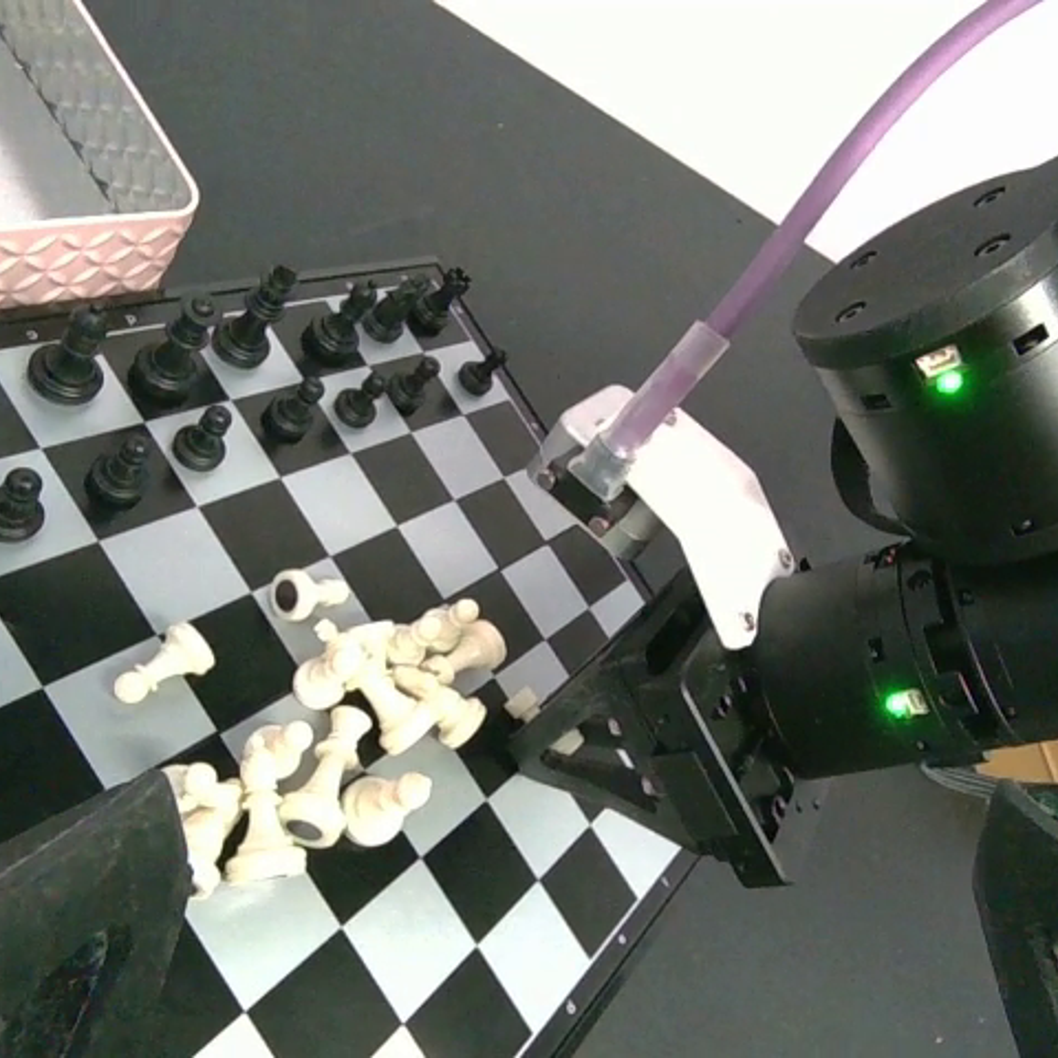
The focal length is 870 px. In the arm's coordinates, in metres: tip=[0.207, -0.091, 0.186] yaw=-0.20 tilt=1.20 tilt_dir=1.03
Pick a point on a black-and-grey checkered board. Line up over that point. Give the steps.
Black-and-grey checkered board: at (466, 937)
Where the gripper would land: (128, 994)
Offset right in the picture ≈ 0.091 m
Offset up in the picture ≈ 0.025 m
Picture right, in the arm's axes = (cos(yaw), sin(yaw)) = (cos(-0.20), sin(-0.20)) = (0.980, -0.199)
Picture up, in the arm's axes = (-sin(yaw), cos(yaw)) = (0.199, 0.980)
Move = offset right * picture right + offset up * picture up = 0.091 * (0.980, -0.199) + 0.025 * (0.199, 0.980) = (0.094, 0.006) m
Goal = tip + move = (0.207, -0.091) + (0.094, 0.006) = (0.301, -0.085) m
Length of the move = sqrt(0.094^2 + 0.006^2) = 0.094 m
Lined up before the move (within 0.02 m)? 0.094 >= 0.02, so no
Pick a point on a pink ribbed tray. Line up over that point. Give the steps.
Pink ribbed tray: at (29, 186)
Where the gripper would land: (128, 994)
Offset right in the picture ≈ -0.102 m
Offset up in the picture ≈ 0.235 m
Picture right, in the arm's axes = (cos(yaw), sin(yaw)) = (cos(-0.20), sin(-0.20)) = (0.980, -0.199)
Picture up, in the arm's axes = (-sin(yaw), cos(yaw)) = (0.199, 0.980)
Move = offset right * picture right + offset up * picture up = -0.102 * (0.980, -0.199) + 0.235 * (0.199, 0.980) = (-0.053, 0.251) m
Goal = tip + move = (0.207, -0.091) + (-0.053, 0.251) = (0.154, 0.160) m
Length of the move = sqrt((-0.053)^2 + 0.251^2) = 0.257 m
Lined up before the move (within 0.02 m)? 0.257 >= 0.02, so no
